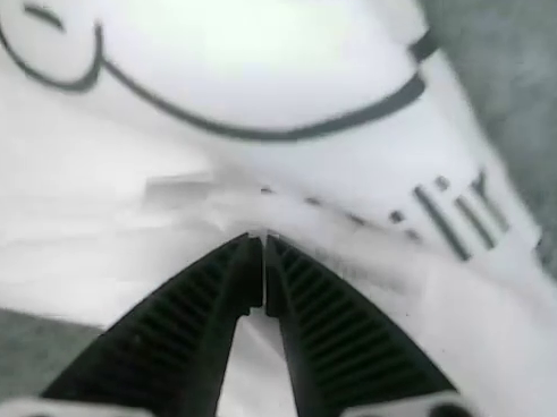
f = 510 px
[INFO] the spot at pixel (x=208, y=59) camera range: 92 mm
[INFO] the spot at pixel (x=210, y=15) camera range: 87 mm
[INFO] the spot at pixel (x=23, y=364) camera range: 198 mm
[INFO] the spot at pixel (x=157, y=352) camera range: 94 mm
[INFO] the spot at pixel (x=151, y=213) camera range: 141 mm
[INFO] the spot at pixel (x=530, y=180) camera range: 129 mm
